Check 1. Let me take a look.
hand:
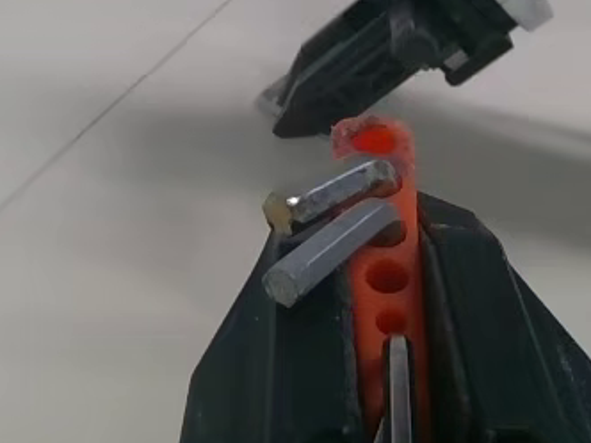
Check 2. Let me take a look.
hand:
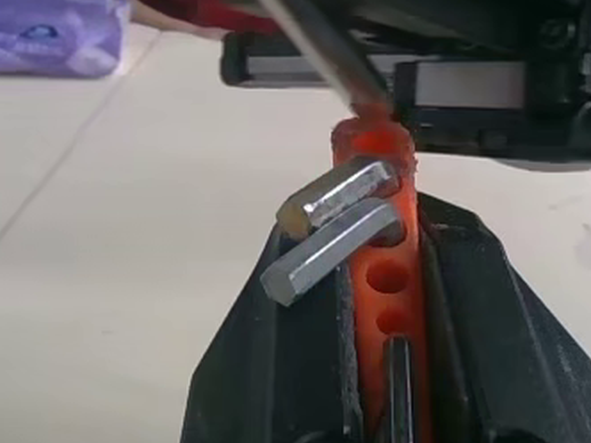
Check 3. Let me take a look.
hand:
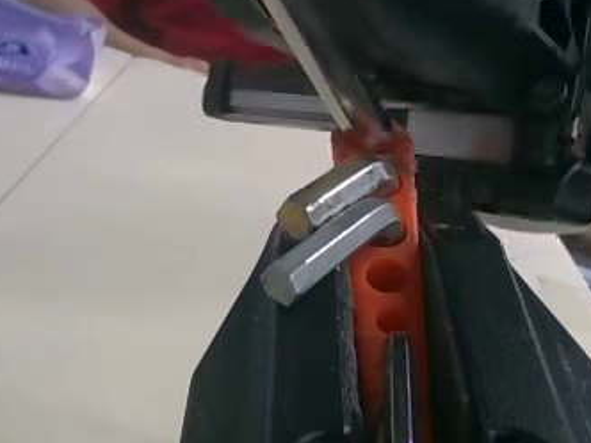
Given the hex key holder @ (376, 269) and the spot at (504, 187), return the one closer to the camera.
the hex key holder @ (376, 269)
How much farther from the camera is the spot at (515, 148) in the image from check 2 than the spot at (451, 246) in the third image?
3.5 centimetres
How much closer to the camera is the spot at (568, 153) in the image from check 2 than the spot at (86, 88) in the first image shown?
21.7 centimetres
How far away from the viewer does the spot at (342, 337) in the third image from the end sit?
approximately 6.5 centimetres
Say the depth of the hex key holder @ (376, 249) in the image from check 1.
approximately 7.8 centimetres
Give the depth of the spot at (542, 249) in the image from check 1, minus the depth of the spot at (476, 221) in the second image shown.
16.3 centimetres
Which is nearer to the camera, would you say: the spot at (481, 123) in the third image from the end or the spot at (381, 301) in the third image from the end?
the spot at (381, 301) in the third image from the end
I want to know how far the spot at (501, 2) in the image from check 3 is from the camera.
approximately 7.2 centimetres
